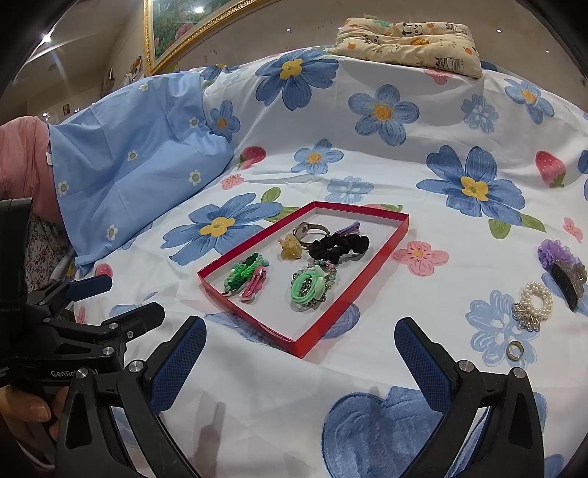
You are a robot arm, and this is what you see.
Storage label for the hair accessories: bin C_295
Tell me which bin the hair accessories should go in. Bin C_295
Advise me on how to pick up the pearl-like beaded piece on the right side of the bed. Grip it gently and lift it slowly so the beads don't get pulled loose.
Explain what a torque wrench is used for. It tightens a bolt or nut to a specific torque so that it is neither too loose nor too tight.
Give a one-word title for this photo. Accessories
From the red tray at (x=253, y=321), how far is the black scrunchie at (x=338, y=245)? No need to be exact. 173 millimeters or so.
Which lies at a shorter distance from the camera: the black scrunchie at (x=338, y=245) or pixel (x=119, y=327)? Should be pixel (x=119, y=327).
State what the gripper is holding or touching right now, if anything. The gripper isn't holding anything; its jaws are open above the flowered sheet.
